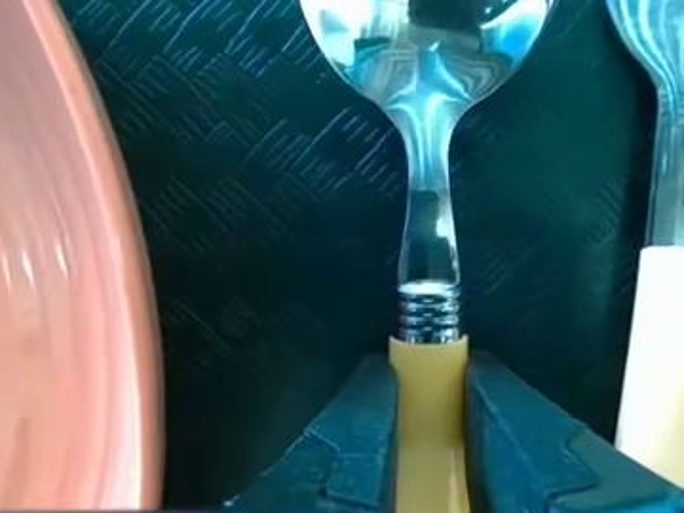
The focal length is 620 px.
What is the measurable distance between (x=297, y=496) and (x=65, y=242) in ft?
0.262

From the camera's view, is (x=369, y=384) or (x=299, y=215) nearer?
(x=369, y=384)

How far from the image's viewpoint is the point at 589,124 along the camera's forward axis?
10.8cm

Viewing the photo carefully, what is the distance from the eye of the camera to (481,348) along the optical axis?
11.5 centimetres

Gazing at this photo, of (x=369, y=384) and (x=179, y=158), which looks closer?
(x=369, y=384)

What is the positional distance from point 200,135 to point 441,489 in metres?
0.077

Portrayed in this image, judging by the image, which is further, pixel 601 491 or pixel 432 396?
pixel 432 396

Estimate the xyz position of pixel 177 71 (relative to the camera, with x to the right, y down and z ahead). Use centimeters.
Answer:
(-3.1, -3.5, 11.9)

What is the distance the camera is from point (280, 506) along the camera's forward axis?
5.7 cm

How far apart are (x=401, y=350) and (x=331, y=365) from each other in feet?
0.079

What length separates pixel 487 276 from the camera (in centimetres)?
11.3

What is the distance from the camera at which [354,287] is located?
0.387 ft

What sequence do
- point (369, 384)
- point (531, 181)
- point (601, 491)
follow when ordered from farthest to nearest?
point (531, 181)
point (369, 384)
point (601, 491)

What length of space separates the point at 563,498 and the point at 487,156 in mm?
67

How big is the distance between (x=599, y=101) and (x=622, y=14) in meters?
0.014

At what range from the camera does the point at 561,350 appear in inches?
4.43

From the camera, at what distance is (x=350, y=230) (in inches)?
4.60

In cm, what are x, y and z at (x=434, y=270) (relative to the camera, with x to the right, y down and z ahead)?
(1.6, 0.2, 10.3)

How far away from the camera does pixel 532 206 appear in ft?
0.364

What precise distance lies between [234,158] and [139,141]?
1.9 centimetres

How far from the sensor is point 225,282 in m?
0.122

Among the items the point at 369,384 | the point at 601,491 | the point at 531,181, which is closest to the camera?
the point at 601,491

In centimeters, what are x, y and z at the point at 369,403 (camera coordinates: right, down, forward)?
(0.4, 2.0, 8.2)
